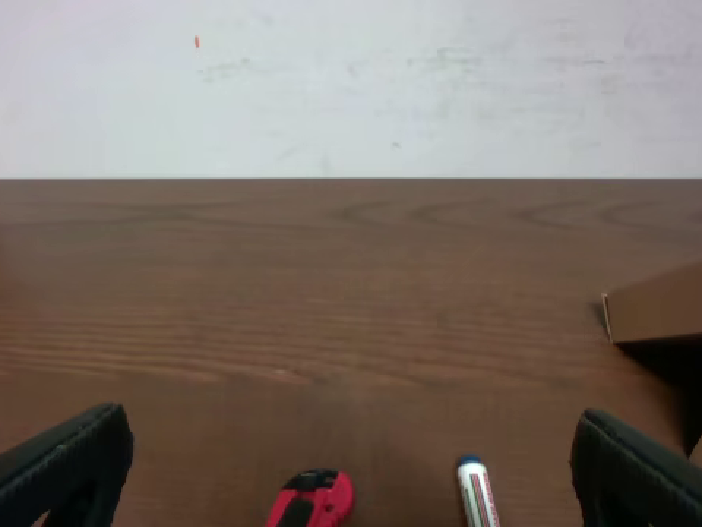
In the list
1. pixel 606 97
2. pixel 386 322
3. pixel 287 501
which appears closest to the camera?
pixel 287 501

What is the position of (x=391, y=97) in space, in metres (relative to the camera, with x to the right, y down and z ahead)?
(0.046, -0.189, 0.542)

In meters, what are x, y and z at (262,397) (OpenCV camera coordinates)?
(-0.059, 0.088, 0.313)

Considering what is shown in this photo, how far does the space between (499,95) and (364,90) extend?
0.152 m

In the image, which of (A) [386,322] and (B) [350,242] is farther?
(B) [350,242]

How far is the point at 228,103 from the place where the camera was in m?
0.556

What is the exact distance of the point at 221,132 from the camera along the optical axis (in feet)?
1.891

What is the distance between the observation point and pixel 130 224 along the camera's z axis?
0.519m

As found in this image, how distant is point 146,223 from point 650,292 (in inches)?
18.70

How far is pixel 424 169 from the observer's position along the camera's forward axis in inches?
23.03

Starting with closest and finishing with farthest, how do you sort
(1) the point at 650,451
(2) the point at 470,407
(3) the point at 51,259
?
(1) the point at 650,451 < (2) the point at 470,407 < (3) the point at 51,259

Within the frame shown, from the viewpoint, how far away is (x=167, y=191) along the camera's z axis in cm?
59.1

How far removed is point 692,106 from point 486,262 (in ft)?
1.052

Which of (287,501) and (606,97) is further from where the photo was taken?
(606,97)

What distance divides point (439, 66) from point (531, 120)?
12.5 centimetres

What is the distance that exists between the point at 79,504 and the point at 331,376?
249 mm

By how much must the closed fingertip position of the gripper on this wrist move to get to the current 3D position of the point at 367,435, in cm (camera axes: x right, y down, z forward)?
(1.2, 7.0, 19.2)

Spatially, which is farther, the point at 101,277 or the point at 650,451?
the point at 101,277

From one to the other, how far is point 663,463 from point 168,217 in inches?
20.84

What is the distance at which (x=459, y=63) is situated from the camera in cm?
51.8

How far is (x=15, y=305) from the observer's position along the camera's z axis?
1.314 feet

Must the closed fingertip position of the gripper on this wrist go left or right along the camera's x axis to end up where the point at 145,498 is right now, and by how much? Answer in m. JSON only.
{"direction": "left", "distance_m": 0.110}

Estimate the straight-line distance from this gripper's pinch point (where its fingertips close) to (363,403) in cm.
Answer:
22.1

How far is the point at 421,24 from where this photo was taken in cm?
49.9

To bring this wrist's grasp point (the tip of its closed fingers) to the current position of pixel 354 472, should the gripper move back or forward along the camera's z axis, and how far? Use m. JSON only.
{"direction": "forward", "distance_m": 0.172}

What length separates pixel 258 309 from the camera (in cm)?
39.1

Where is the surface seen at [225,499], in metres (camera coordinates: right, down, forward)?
(-0.067, 0.127, 0.254)
